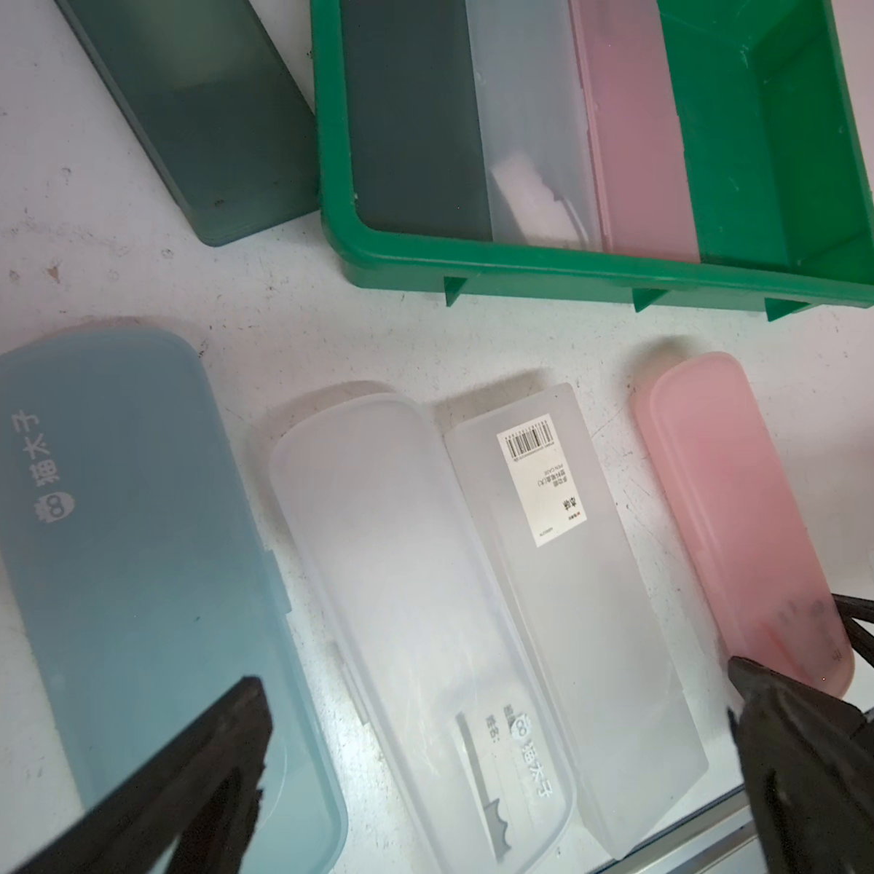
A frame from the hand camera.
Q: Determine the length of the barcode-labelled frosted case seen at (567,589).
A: 210 millimetres, roughly.
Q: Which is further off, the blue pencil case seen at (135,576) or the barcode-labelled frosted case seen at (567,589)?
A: The barcode-labelled frosted case, I'd say.
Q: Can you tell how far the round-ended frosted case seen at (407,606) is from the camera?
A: Close to 219 millimetres.
